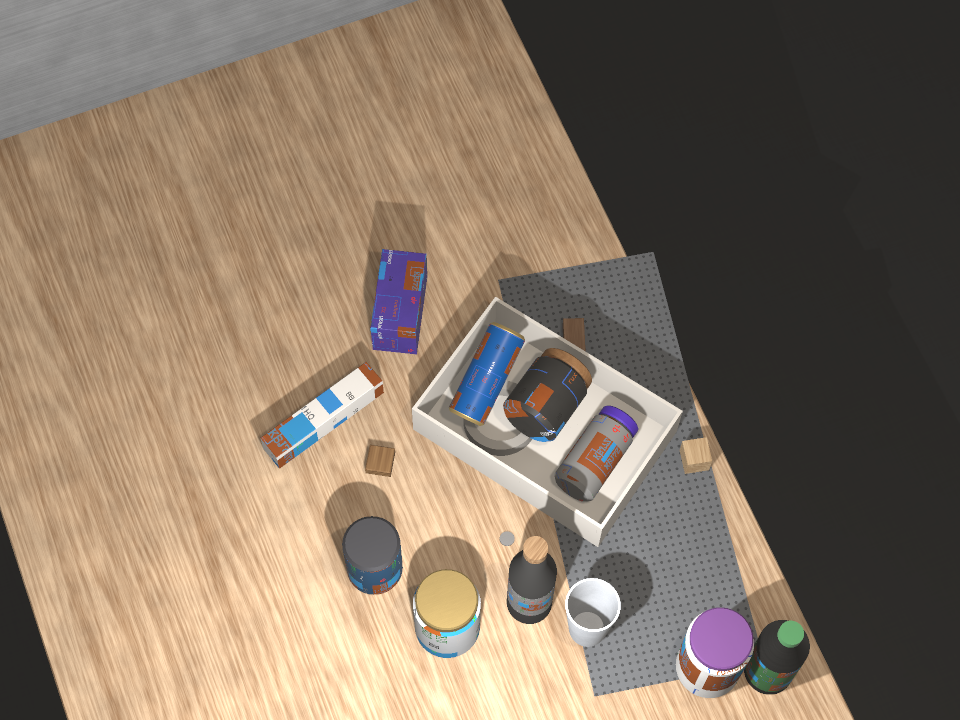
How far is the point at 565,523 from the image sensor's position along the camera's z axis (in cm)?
246.2

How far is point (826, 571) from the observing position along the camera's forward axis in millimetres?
3085

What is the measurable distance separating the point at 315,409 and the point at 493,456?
0.249 metres

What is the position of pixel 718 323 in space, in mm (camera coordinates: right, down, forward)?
(422, -65, 3266)

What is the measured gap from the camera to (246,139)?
8.883 ft

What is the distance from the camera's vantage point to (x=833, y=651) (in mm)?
3030

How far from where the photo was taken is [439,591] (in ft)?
7.546

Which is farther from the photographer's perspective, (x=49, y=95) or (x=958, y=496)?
(x=958, y=496)

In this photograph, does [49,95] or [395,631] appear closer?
[395,631]

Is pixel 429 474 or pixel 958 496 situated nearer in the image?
pixel 429 474

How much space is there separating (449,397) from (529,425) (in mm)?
144

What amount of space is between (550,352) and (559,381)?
0.051m

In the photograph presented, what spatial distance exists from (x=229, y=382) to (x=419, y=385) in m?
0.262

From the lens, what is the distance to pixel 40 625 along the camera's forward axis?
2412mm

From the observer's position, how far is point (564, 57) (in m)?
3.485

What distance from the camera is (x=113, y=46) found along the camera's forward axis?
261.2 centimetres

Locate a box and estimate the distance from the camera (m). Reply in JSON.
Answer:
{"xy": [322, 415], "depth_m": 2.486}

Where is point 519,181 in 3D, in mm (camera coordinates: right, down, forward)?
(57, -259, 2683)
